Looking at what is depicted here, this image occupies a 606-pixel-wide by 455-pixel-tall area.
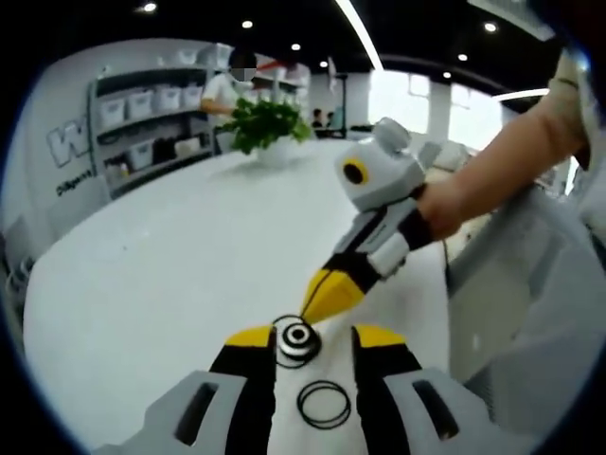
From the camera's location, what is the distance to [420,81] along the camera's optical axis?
127.18 inches

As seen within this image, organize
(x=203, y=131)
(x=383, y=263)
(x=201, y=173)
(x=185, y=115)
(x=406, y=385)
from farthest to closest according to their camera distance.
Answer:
1. (x=203, y=131)
2. (x=185, y=115)
3. (x=201, y=173)
4. (x=383, y=263)
5. (x=406, y=385)

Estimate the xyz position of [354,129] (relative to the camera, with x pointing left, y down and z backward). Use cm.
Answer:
(-83.1, -193.2, -334.4)

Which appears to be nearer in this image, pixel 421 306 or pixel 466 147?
pixel 421 306

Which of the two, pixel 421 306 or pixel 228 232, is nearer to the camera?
pixel 421 306

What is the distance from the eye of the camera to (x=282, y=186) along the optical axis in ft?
1.901

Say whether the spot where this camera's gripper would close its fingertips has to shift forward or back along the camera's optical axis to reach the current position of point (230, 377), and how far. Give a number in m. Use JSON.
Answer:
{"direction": "back", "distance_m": 0.058}

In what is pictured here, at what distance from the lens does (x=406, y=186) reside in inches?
6.03

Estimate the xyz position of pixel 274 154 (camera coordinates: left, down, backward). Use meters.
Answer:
(0.144, -0.317, -0.756)

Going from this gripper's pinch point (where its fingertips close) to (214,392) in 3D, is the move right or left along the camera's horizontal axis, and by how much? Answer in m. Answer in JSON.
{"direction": "left", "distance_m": 0.039}

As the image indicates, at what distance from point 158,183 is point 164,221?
52.9 cm

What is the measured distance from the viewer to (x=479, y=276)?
0.213m

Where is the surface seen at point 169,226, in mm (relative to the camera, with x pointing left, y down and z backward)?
(331, -16, -389)

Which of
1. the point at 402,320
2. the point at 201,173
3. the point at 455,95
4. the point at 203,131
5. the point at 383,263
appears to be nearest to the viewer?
the point at 383,263

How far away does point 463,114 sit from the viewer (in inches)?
123.36

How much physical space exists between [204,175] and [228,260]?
0.623 metres

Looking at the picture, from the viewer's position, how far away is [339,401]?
13.0 cm

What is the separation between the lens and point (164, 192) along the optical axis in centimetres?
60.1

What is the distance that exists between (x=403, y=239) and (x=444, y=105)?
537.1cm

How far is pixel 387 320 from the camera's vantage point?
0.204m

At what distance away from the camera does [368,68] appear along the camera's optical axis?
353.5 cm

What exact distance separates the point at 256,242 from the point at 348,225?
0.585 ft

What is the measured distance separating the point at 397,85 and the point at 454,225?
5.211 m

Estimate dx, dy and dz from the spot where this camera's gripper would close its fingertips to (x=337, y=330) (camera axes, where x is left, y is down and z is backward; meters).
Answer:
(-0.026, 0.046, -0.083)

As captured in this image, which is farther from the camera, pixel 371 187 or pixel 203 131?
pixel 203 131

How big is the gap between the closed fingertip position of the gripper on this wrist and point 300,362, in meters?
0.085

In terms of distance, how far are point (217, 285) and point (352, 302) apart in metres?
0.193
